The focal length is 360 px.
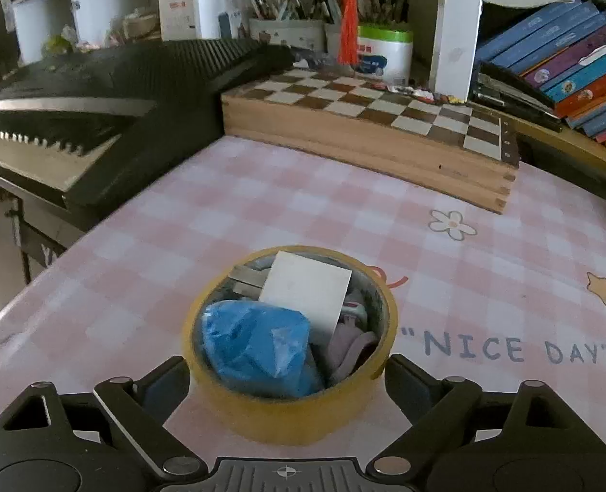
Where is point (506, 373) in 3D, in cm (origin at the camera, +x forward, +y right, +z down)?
(16.4, 11.1, 6.7)

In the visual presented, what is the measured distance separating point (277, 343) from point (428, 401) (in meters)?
0.048

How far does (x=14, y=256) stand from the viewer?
1.245 m

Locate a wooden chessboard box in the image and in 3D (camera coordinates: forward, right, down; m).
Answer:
(364,134), at (0.291, 0.052, -0.094)

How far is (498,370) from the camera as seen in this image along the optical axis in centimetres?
16.6

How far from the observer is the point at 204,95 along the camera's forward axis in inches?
13.78

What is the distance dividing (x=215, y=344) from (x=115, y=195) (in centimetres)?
23.1

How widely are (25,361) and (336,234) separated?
219 millimetres

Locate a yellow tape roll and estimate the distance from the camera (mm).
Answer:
[287, 416], 103 mm

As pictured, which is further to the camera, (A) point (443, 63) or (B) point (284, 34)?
(B) point (284, 34)

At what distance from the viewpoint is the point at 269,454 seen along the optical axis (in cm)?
13.6

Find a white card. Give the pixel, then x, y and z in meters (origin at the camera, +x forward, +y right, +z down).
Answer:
(307, 298), at (0.120, 0.001, 0.018)

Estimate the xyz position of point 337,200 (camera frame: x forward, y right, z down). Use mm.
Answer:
(275, 26, -36)

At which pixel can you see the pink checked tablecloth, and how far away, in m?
(201, 240), 0.239 m

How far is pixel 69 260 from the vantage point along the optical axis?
0.732 feet

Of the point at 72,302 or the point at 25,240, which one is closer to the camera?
the point at 72,302

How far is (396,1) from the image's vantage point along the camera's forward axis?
498 millimetres

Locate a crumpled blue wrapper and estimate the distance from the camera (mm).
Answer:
(258, 351), 104 mm

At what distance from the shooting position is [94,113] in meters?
0.393

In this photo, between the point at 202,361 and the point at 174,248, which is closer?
the point at 202,361

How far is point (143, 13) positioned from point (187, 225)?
28.32 inches

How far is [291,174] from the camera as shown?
0.996ft
